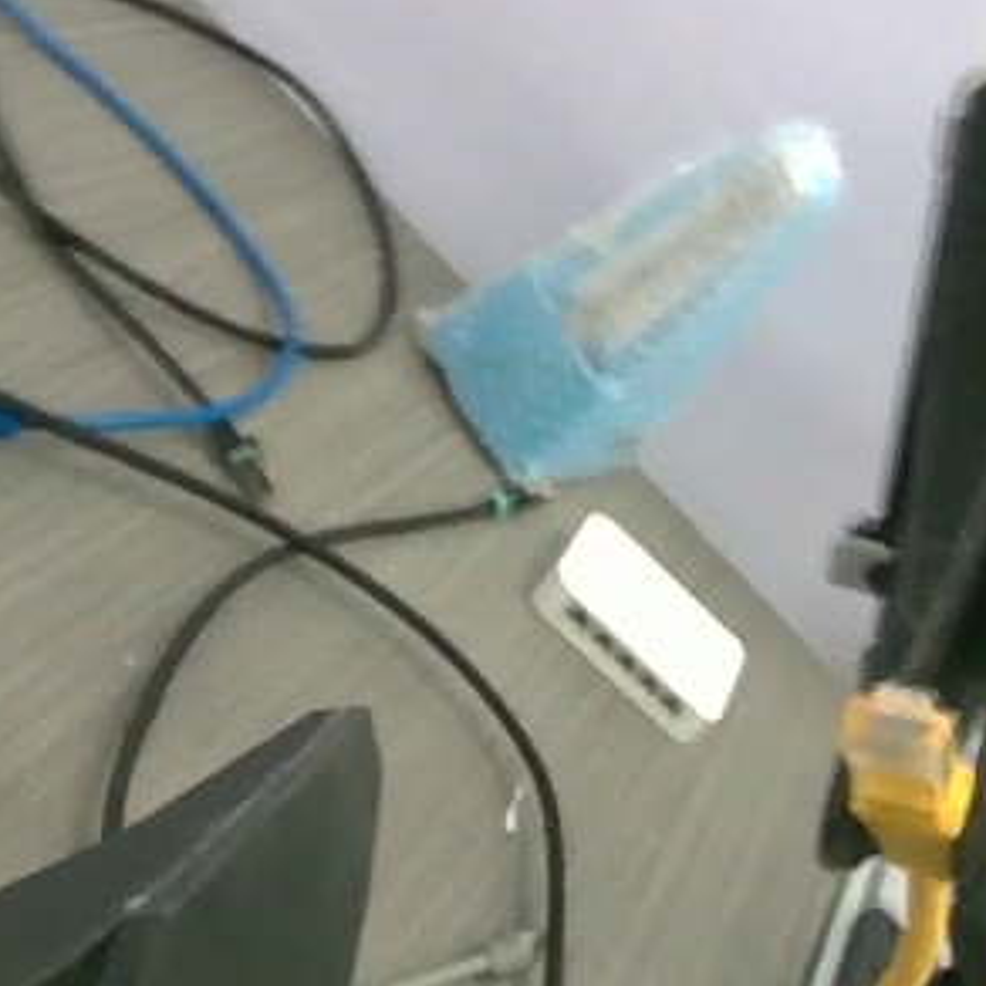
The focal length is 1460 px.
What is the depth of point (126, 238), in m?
0.633
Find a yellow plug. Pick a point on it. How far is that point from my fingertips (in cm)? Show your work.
Where the fingertips would meet: pixel (663, 741), depth: about 14.9 cm
Yellow plug: pixel (910, 774), depth: about 17.7 cm
Forward = object depth - fingertip depth = 17.7 - 14.9 = 2.8 cm
Right of the fingertips: about 2.9 cm
Down from the fingertips: about 0.8 cm
Straight-line distance = sqrt(forward^2 + right^2 + down^2) = sqrt(2.8^2 + 2.9^2 + 0.8^2) = 4.1 cm
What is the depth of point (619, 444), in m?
0.766
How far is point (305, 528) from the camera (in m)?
0.604
